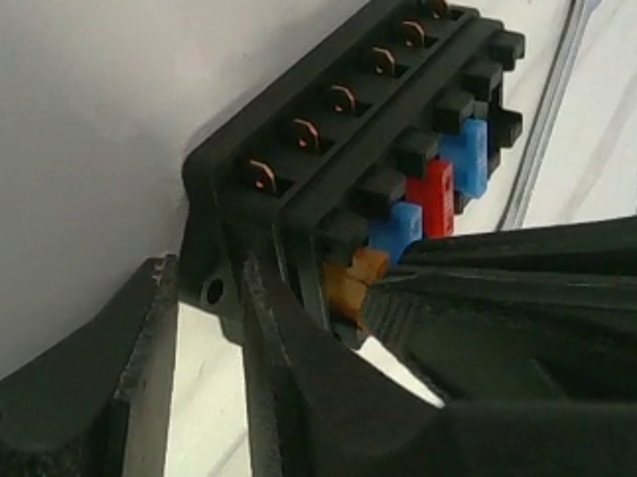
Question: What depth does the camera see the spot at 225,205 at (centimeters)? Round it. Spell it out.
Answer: Fourteen centimetres

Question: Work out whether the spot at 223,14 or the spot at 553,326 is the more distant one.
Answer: The spot at 223,14

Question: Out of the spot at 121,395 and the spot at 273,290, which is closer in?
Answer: The spot at 121,395

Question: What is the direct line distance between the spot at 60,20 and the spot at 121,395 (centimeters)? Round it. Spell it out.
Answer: Six centimetres

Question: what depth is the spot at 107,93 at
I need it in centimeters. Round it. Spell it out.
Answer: Twelve centimetres

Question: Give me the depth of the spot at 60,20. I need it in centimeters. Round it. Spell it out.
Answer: Eleven centimetres

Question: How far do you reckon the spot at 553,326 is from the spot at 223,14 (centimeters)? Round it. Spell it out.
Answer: Eight centimetres

